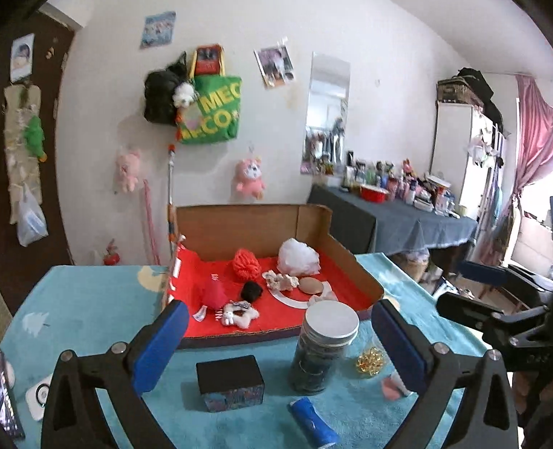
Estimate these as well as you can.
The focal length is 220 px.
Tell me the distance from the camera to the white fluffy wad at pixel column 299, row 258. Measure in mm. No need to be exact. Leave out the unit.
464
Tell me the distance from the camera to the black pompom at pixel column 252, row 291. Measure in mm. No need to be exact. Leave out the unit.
376
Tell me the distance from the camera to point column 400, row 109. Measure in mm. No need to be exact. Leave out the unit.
1419
